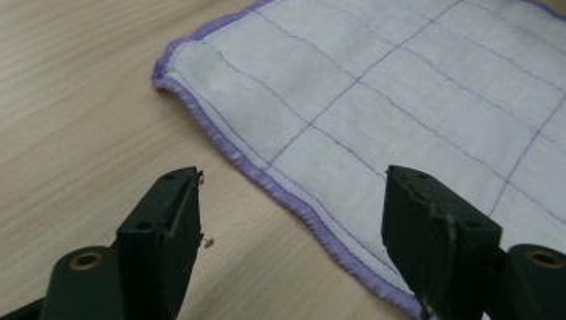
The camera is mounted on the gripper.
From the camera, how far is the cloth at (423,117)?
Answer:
Approximately 193 mm.
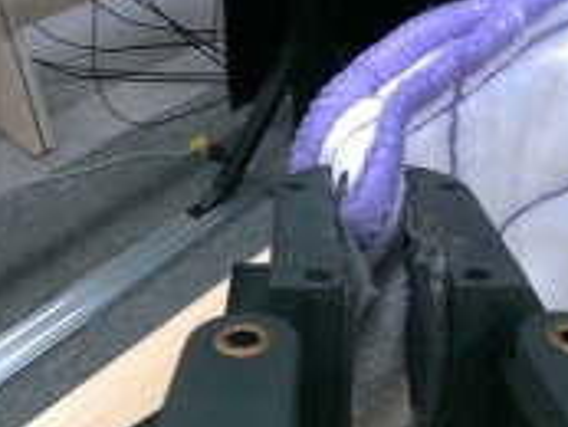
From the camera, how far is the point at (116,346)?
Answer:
Approximately 1296 mm.
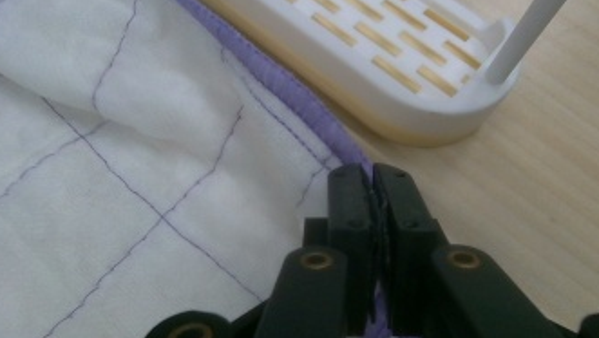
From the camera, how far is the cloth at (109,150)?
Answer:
Approximately 134 mm.
